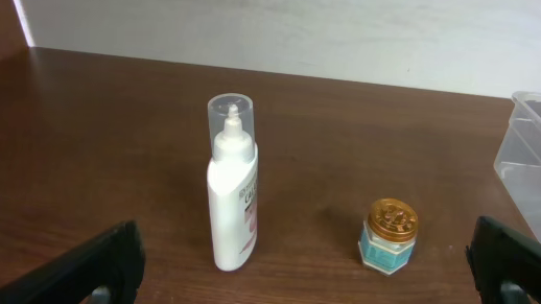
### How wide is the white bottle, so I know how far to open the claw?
1.3 inches

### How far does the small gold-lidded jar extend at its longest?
2.4 inches

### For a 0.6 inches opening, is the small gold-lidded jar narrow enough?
no

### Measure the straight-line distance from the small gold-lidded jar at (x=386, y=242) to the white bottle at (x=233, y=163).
5.3 inches

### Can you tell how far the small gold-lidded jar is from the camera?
10.4 inches

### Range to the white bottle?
8.9 inches

